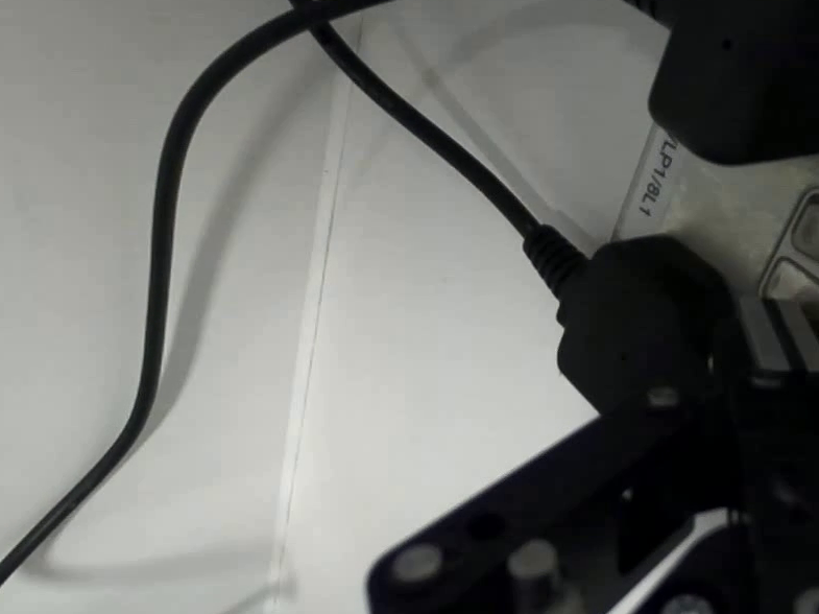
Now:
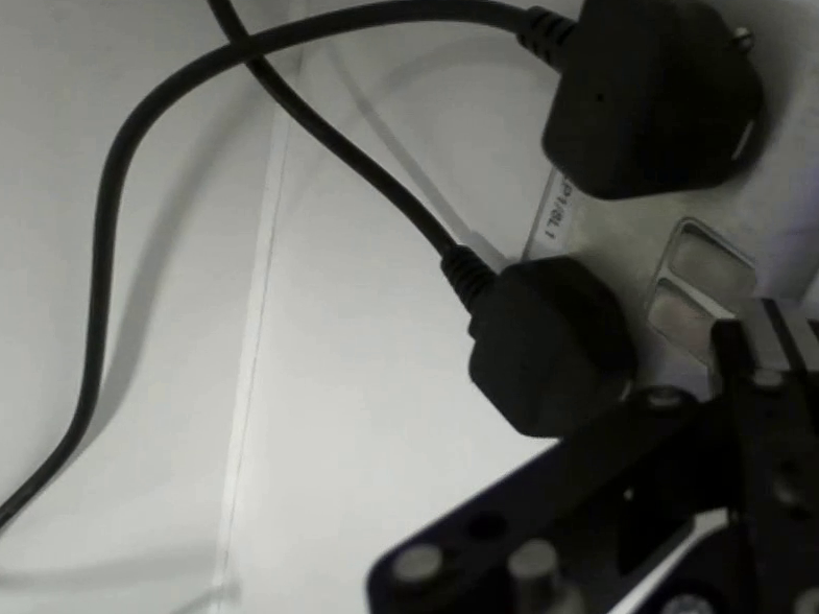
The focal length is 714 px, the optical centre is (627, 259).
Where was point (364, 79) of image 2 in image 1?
[431, 50]
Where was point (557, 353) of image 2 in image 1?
[663, 341]
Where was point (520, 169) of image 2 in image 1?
[610, 141]
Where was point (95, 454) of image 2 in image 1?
[153, 448]
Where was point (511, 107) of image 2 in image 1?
[599, 71]
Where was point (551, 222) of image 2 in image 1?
[646, 198]
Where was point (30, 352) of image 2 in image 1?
[89, 342]
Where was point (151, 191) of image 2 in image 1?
[209, 174]
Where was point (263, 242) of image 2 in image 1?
[321, 229]
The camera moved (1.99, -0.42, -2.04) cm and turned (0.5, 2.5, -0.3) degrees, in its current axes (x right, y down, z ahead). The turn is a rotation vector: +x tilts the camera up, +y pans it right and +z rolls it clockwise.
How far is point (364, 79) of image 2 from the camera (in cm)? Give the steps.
Match in image 1: (431, 50)
Lens distortion: small
With the camera's turn undone = (431, 50) rotated by (-0.5, -2.5, 0.3) degrees = (399, 53)
Disparity in x = 399 - 364 = 35 px
Pixels from centre = 399 - 627 = -228 px
Depth = (focal length * move right - pixels from centre * move ahead) / disparity = (714 * 1.99 - (-228) * (-2.04)) / 35 = (1420.86 - 465.12) / 35 = 955.74 / 35 = 27.3 cm
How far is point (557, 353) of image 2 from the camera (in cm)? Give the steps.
Match in image 1: (663, 341)
Lens distortion: small
With the camera's turn undone = (663, 341) rotated by (-0.5, -2.5, 0.3) degrees = (631, 347)
Disparity in x = 631 - 557 = 74 px
Pixels from centre = 631 - 627 = 4 px
Depth = (focal length * move right - pixels from centre * move ahead) / disparity = (714 * 1.99 - 4 * (-2.04)) / 74 = (1420.86 - (-8.16)) / 74 = 1429.02 / 74 = 19.3 cm
